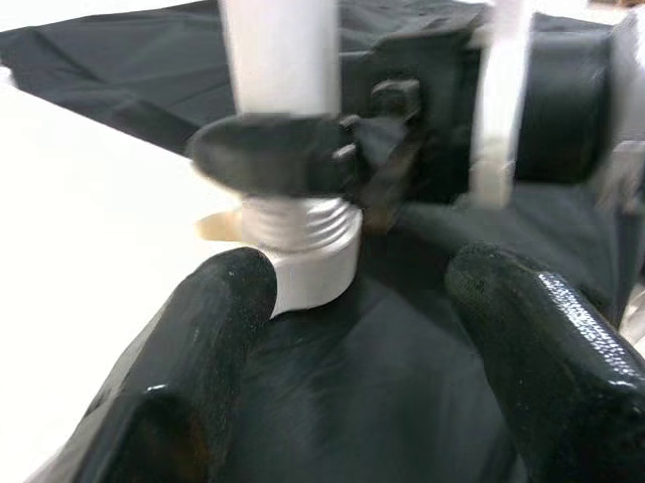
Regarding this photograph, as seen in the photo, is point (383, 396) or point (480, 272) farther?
point (383, 396)

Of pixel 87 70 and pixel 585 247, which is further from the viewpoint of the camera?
pixel 87 70

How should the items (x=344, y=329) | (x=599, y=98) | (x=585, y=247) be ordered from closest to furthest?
1. (x=599, y=98)
2. (x=344, y=329)
3. (x=585, y=247)

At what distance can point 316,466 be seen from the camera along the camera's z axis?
134 mm

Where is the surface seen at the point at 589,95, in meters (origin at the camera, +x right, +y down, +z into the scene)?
(0.064, -0.036, 0.100)

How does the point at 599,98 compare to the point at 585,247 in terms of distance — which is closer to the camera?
the point at 599,98

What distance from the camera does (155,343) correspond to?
0.06 metres

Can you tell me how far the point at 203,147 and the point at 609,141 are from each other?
107 millimetres

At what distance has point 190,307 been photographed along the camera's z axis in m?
0.07

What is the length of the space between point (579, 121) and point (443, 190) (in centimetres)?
3.7

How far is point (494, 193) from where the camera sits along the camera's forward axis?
11.0 cm

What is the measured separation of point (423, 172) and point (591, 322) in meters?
0.07

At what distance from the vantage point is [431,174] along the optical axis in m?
0.12

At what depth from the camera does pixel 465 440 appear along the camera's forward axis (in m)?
0.14

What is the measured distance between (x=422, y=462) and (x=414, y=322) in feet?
0.19

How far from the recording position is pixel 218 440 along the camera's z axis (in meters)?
0.07

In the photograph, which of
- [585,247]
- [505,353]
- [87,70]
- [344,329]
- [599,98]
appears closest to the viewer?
[505,353]

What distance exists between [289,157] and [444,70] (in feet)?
0.15

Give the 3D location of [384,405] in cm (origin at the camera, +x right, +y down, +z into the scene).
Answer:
(2.0, 6.0, 14.9)

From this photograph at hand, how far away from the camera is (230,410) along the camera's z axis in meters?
0.07

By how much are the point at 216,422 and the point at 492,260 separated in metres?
0.06

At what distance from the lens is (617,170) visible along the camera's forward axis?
10.7cm

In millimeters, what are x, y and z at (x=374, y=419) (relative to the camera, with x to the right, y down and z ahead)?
(16, 63, 145)
